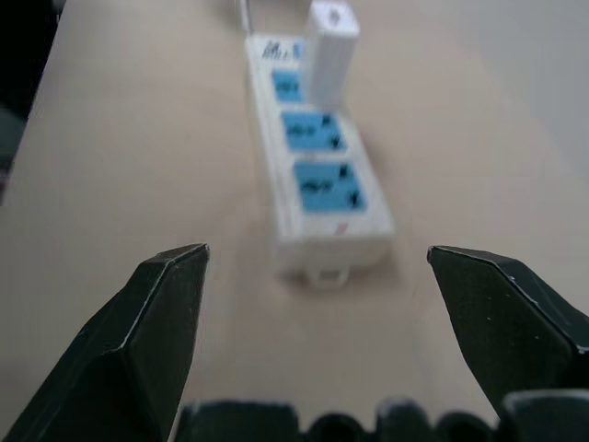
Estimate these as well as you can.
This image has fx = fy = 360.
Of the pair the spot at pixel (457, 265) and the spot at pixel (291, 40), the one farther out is the spot at pixel (291, 40).
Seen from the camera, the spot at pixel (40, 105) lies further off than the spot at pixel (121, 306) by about six inches.
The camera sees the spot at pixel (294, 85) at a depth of nine inches.
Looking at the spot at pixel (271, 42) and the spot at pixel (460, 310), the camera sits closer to the spot at pixel (460, 310).
